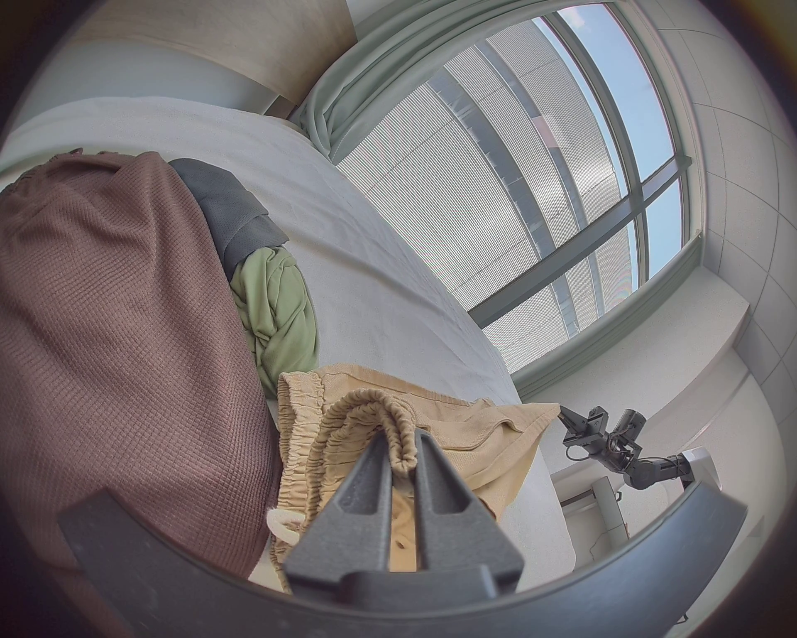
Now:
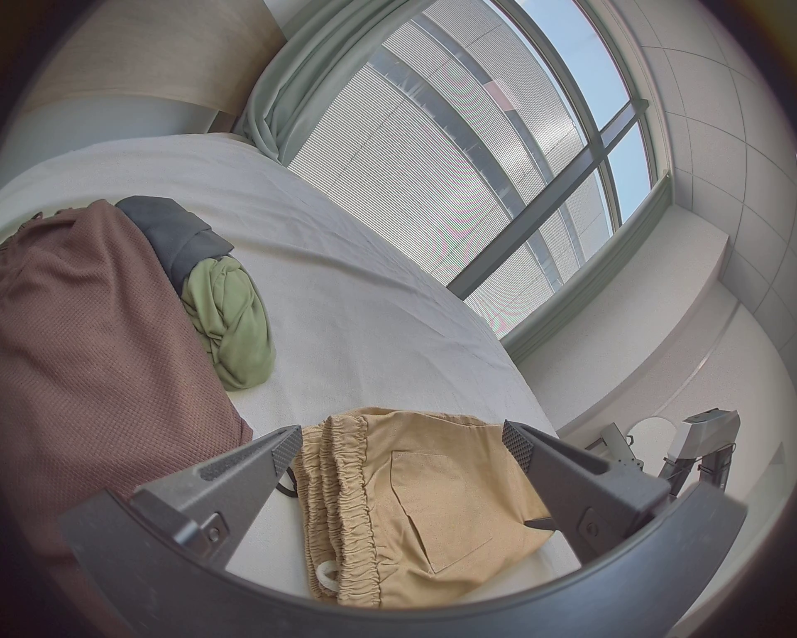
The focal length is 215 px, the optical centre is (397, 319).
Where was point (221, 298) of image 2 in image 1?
[276, 296]
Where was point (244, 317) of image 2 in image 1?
[297, 321]
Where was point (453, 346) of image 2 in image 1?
[472, 376]
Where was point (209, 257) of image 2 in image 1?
[266, 246]
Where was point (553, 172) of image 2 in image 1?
[587, 215]
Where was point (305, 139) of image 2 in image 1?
[359, 142]
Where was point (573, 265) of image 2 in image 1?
[592, 311]
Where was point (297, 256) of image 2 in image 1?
[343, 260]
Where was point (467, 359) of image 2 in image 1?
[483, 392]
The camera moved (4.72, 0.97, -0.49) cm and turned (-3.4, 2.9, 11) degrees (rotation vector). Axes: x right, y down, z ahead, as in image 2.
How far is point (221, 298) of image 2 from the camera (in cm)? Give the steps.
Match in image 1: (276, 296)
Lens distortion: too large to triangulate
Depth ≈ 15.6 cm
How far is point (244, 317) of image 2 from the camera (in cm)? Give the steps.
Match in image 1: (297, 321)
Lens distortion: too large to triangulate
Depth ≈ 16.8 cm
